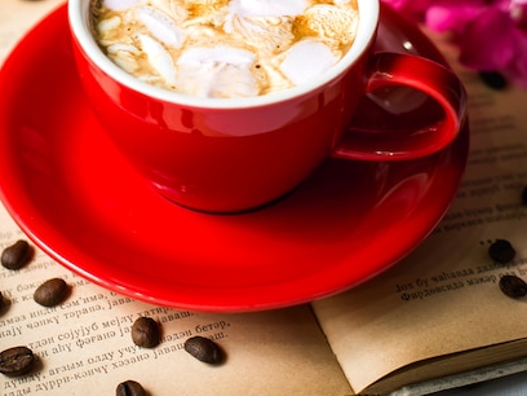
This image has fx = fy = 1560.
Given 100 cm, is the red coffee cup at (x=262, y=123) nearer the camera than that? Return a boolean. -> True
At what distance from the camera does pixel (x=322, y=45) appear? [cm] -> About 49.6 cm from the camera.
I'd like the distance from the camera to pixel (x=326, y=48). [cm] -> Roughly 49.5 cm.
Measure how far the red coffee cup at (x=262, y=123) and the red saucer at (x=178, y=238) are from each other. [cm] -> 5.9 cm
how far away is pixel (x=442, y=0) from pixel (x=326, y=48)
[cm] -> ~11.1 cm
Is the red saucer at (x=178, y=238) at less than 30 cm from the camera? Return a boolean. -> False
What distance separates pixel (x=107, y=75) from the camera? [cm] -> Maybe 48.4 cm.
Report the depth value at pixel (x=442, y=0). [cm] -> 59.2 cm.
